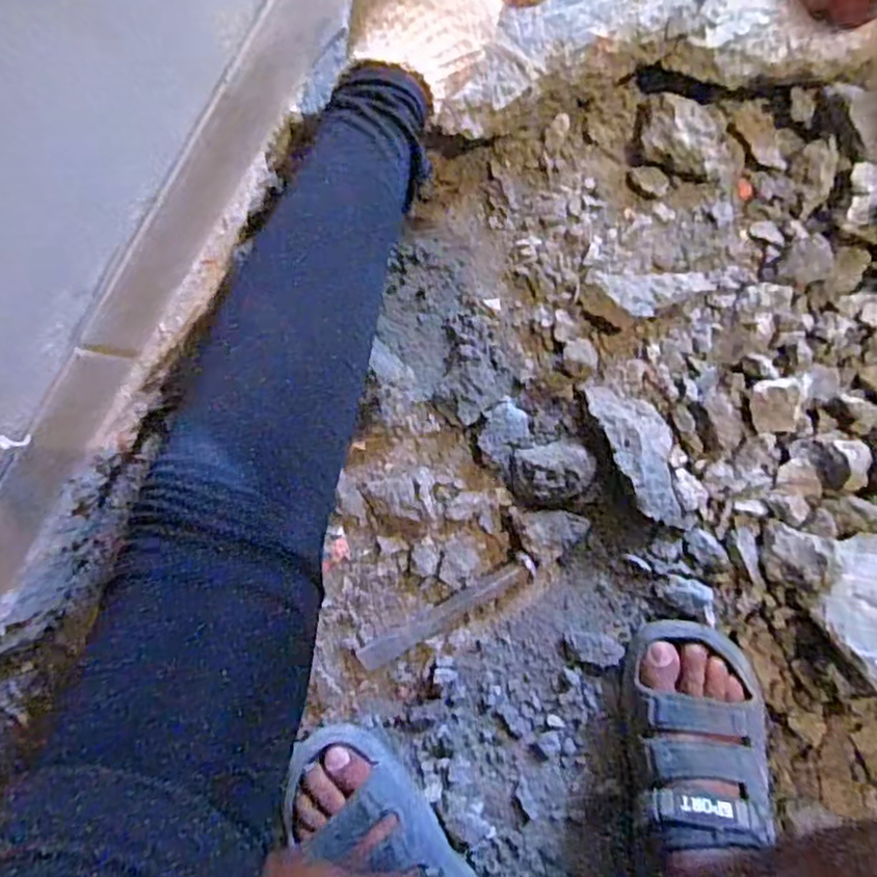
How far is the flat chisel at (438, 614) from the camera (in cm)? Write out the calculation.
Edges: (359, 664), (533, 561)
Physical size ≈ 17.2 cm
Size in pixels = √((533 - 359)² + (664 - 561)²) = 202 px
Focal length ≈ 710 px
Depth = focal length · physical size / size in pixels = 710 · 17.2 / 202 = 60.5 cm
